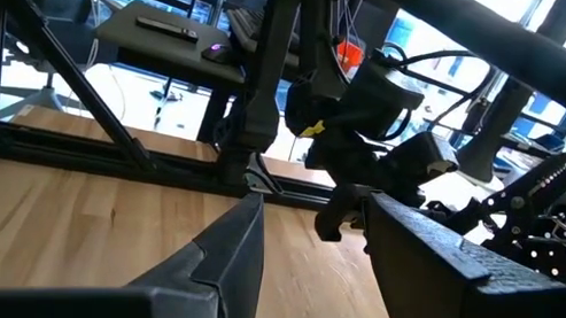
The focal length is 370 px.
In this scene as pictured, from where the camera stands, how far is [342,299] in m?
0.515

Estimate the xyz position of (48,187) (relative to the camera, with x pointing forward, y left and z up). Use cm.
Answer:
(49.7, 31.5, -3.8)

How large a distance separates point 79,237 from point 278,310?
254 mm

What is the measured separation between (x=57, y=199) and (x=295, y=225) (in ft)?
1.162

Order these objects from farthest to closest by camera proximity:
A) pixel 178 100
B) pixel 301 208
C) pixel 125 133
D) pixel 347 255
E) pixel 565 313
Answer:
pixel 178 100 > pixel 301 208 > pixel 347 255 > pixel 125 133 > pixel 565 313

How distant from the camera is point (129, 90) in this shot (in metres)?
2.747

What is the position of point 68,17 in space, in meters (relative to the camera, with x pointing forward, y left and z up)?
(2.068, 1.226, 0.806)

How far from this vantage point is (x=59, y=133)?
0.579 meters

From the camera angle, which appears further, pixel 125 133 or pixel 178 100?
pixel 178 100

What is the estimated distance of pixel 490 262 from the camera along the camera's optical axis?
6.5 centimetres

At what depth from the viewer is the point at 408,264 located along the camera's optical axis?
0.253ft

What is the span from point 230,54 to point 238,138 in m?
0.432

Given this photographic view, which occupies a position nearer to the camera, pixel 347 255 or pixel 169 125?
pixel 347 255

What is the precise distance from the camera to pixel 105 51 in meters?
0.841

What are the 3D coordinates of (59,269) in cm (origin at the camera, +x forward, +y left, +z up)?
(39.5, 23.8, -11.7)

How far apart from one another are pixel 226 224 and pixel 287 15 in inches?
19.02

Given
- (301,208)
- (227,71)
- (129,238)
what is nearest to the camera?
(129,238)

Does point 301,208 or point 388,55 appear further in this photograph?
point 301,208

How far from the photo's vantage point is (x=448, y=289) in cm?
6.3

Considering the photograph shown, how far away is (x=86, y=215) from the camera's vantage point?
47.8 cm

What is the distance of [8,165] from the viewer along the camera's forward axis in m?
0.506

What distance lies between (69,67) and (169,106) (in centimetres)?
252.1

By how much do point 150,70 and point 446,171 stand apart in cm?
73.5
